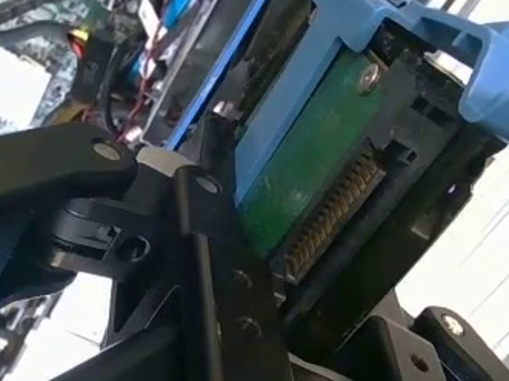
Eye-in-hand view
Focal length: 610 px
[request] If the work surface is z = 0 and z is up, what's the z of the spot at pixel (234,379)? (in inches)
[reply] The spot at pixel (234,379) is 13.0 inches above the work surface.
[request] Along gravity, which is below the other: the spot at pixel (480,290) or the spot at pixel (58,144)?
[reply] The one that's lower is the spot at pixel (480,290).
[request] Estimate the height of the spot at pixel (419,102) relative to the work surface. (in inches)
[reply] Measured up from the work surface, the spot at pixel (419,102) is at 11.6 inches.
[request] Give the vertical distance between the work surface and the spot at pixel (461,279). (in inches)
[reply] Measured up from the work surface, the spot at pixel (461,279) is at 0.0 inches.
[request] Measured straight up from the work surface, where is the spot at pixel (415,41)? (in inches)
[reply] The spot at pixel (415,41) is 10.8 inches above the work surface.
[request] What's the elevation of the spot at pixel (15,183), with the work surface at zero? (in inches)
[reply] The spot at pixel (15,183) is 11.9 inches above the work surface.
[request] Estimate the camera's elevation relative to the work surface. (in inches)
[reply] The lens's height over the work surface is 15.1 inches.
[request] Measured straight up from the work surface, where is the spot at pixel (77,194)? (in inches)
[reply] The spot at pixel (77,194) is 11.6 inches above the work surface.
